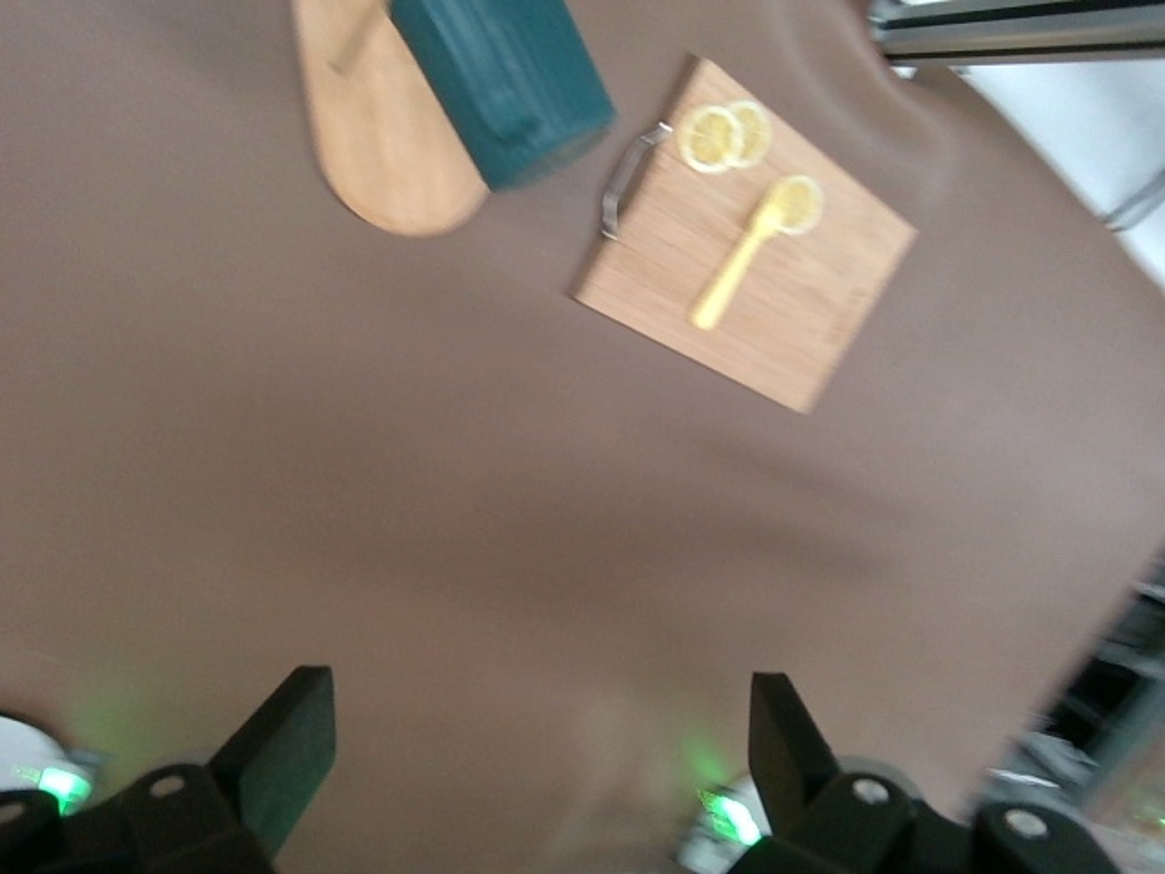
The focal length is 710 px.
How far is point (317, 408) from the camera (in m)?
0.625
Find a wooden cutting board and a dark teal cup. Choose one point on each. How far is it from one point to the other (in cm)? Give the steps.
Wooden cutting board: pixel (807, 295), depth: about 76.4 cm
Dark teal cup: pixel (512, 73), depth: about 31.2 cm
Gap across the image: about 27.2 cm
Depth gap = 76.4 - 31.2 = 45.2 cm
Total distance = sqrt(gap across the image^2 + depth gap^2) = sqrt(27.2^2 + 45.2^2) = 52.8 cm
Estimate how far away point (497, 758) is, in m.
0.900
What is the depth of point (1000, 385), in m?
0.978
